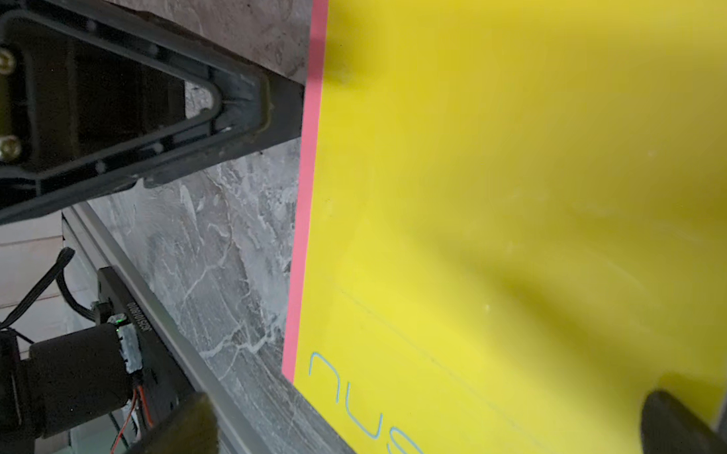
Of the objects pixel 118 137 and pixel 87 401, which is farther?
pixel 87 401

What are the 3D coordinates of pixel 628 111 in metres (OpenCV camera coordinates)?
(0.059, -0.024, 0.089)

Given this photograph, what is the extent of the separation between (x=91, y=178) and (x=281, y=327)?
11.7cm

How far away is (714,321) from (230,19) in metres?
0.233

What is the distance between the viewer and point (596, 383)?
10.8cm

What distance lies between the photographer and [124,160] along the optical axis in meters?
0.137

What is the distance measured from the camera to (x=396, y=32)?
13.8 cm

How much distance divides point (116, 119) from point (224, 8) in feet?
0.349

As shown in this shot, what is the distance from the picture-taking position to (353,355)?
0.612ft

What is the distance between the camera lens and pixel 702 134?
79mm

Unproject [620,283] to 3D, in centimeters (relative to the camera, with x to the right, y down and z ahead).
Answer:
(6.1, 1.3, 9.8)

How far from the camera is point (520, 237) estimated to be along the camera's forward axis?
11.7cm

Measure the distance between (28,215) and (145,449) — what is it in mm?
81

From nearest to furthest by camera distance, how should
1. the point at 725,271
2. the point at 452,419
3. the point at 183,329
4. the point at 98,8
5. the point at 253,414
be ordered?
the point at 725,271
the point at 98,8
the point at 452,419
the point at 253,414
the point at 183,329

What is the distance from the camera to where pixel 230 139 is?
5.27 inches

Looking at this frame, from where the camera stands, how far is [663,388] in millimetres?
95

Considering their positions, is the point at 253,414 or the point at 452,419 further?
the point at 253,414

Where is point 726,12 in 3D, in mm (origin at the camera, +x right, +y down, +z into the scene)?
(70, -38, 71)

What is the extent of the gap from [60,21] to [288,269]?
12.5 centimetres

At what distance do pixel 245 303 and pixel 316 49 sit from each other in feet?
0.457

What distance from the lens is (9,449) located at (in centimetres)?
32.2

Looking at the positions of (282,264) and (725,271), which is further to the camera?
(282,264)

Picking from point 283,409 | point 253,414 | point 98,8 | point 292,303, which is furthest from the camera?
point 253,414
